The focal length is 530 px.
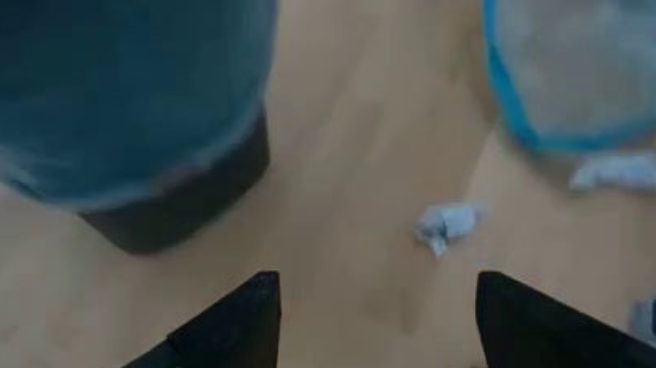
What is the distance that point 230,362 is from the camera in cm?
7.1

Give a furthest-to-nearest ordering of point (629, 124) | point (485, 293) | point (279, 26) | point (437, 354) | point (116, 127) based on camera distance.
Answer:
point (279, 26)
point (629, 124)
point (437, 354)
point (116, 127)
point (485, 293)

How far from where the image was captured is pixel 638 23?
17.77 inches

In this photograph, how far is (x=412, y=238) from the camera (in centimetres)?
39.9

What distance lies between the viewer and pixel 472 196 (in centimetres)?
41.6

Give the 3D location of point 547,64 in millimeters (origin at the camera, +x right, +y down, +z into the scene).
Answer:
(192, -104, 460)

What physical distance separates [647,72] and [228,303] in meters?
0.43

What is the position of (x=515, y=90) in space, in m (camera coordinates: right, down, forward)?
(0.159, -0.079, 0.447)

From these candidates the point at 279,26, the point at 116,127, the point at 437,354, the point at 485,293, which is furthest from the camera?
the point at 279,26

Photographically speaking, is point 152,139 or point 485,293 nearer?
point 485,293

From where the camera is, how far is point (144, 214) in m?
0.34

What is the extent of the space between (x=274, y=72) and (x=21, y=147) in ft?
0.89

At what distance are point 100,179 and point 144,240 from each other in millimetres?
103

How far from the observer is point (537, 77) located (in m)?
0.46

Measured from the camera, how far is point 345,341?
36.2 centimetres

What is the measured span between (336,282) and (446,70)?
224 millimetres

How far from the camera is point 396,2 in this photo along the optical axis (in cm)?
52.7

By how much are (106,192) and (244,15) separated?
0.12m

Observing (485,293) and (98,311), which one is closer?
(485,293)

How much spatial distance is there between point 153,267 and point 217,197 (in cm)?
7.3

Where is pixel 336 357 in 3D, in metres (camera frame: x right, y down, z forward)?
(0.006, 0.119, 0.357)

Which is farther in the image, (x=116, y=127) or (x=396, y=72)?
(x=396, y=72)

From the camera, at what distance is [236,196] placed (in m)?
0.41
